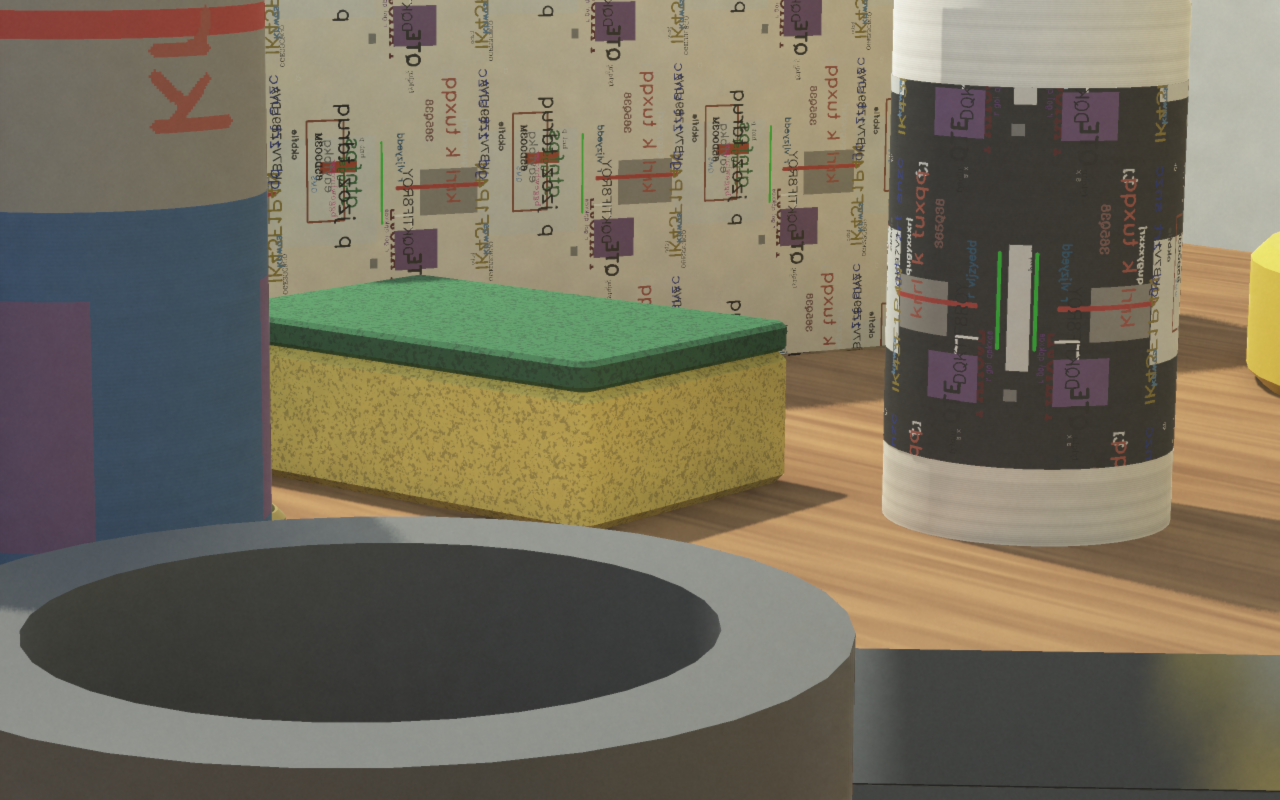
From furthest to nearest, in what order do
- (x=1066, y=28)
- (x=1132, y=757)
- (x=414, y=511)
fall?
(x=414, y=511), (x=1066, y=28), (x=1132, y=757)

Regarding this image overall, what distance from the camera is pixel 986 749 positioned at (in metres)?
0.420

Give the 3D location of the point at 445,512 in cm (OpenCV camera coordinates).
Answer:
(-3.9, 2.2, 60.2)

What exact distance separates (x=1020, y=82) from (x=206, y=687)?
0.827 feet

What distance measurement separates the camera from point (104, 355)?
399mm

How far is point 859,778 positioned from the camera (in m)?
0.407

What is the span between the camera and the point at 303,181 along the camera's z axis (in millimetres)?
715

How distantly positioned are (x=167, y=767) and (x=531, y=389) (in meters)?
0.308

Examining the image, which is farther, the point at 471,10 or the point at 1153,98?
the point at 471,10

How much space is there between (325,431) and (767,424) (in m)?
0.091

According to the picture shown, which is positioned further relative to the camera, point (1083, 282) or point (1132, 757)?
point (1083, 282)

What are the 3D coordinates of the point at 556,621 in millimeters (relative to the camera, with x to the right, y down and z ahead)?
(-10, 27, 363)

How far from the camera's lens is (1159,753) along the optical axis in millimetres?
419

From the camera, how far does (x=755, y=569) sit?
35.5 cm

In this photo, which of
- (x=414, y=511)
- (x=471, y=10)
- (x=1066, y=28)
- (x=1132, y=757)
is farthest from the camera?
(x=471, y=10)

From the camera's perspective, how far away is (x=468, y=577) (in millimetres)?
367

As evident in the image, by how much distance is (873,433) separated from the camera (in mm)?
686

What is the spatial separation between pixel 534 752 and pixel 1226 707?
0.185m

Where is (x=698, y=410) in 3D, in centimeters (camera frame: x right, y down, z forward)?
(1.2, 0.2, 60.5)

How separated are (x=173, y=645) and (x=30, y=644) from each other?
0.095 ft

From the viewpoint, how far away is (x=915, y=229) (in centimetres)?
58.0

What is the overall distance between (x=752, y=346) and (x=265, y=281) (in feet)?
0.686

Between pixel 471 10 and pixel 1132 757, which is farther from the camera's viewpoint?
pixel 471 10
